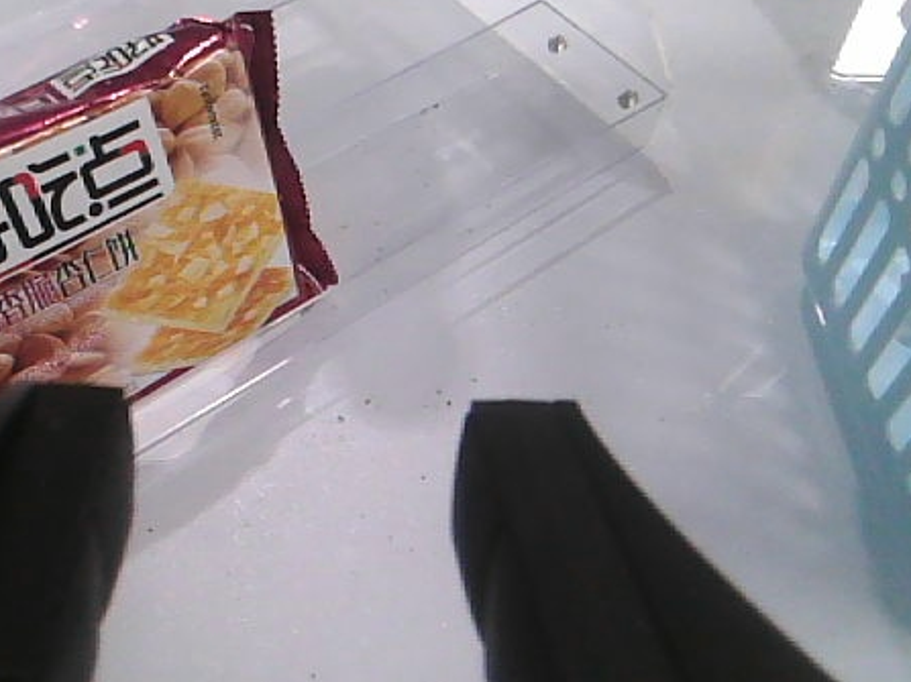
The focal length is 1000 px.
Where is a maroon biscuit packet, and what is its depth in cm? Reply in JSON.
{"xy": [98, 229], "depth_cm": 30.6}
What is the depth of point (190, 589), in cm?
33.2
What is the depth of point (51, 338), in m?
0.314
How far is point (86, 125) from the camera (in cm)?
29.0
